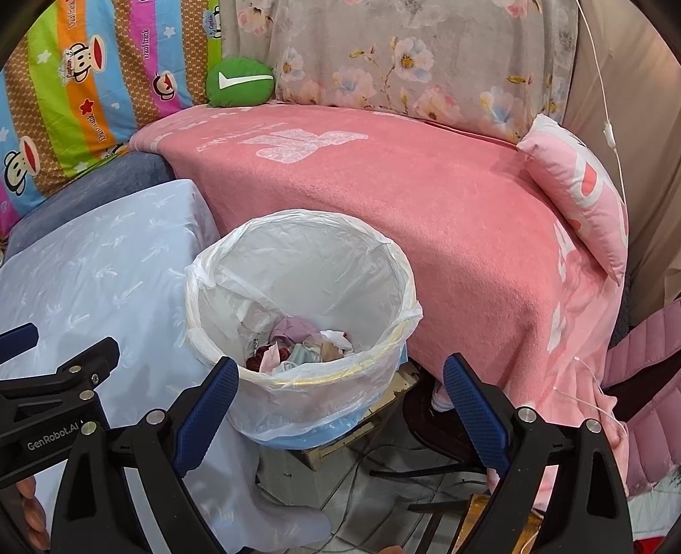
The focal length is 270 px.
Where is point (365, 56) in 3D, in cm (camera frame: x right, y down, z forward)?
(9.0, -81.2, 75.4)

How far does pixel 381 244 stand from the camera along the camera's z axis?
0.327 m

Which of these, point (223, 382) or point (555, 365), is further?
point (555, 365)

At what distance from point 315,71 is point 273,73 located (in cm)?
30.3

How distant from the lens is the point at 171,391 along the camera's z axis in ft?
0.611

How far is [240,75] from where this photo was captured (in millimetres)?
981

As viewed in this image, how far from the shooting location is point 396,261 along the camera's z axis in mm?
306

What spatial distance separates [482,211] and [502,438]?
377mm

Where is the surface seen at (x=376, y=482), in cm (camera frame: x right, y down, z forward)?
(11.6, 65.4, 68.7)

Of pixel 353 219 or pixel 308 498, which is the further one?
pixel 308 498

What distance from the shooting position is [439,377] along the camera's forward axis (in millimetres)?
384

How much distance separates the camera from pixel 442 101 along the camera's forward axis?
2.392 feet

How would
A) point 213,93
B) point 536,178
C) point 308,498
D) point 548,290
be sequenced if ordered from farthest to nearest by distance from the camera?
point 213,93
point 308,498
point 536,178
point 548,290

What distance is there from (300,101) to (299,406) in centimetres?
127.8

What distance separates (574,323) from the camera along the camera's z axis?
0.390 m

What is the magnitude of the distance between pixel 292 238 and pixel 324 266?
64 mm

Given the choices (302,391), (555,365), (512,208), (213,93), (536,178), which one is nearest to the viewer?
(302,391)

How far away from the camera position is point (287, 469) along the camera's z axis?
70.7 centimetres

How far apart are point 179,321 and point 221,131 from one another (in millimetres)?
640

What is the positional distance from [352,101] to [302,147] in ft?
2.011

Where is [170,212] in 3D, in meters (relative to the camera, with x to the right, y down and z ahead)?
(-0.301, -0.117, 0.405)

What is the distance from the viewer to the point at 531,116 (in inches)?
21.37
